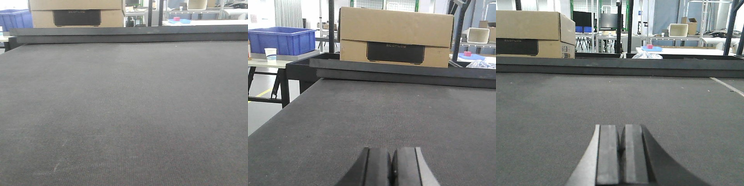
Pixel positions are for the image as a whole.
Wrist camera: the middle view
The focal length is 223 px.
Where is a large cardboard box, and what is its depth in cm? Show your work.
Location: (395, 34)
Endpoints: (338, 33), (450, 42)
Size in the image = √((450 - 338)² + (42 - 33)²) = 112 px
True size ≈ 46.2 cm
Distance from the camera = focal length × true size / size in the image = 223 × 46.2 / 112 = 92.0 cm
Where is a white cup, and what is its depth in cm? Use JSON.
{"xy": [270, 53], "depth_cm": 132.8}
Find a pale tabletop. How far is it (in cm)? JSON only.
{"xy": [279, 63], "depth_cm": 131.4}
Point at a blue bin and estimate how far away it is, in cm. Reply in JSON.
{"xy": [282, 40], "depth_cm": 137.7}
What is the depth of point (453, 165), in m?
0.397
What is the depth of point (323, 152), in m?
0.411
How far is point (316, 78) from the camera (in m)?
1.234
